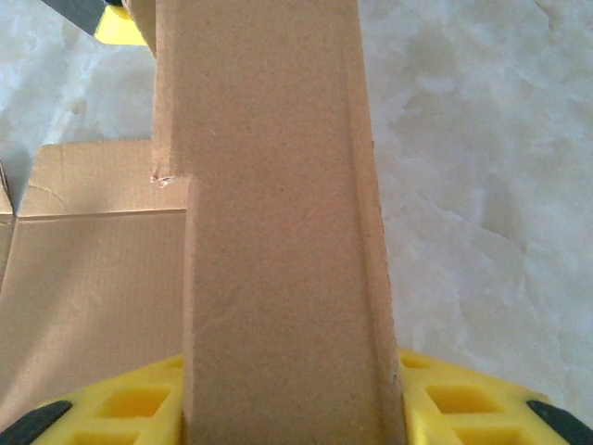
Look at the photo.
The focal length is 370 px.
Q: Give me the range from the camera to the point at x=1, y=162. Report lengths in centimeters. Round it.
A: 25 cm
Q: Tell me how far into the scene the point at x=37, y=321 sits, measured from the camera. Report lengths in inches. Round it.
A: 8 in
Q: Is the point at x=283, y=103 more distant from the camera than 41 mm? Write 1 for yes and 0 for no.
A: 1
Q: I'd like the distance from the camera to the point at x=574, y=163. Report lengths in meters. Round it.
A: 0.24 m
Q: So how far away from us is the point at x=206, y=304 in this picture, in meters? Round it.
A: 0.06 m
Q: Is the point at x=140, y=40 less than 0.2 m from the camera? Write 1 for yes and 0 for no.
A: 1
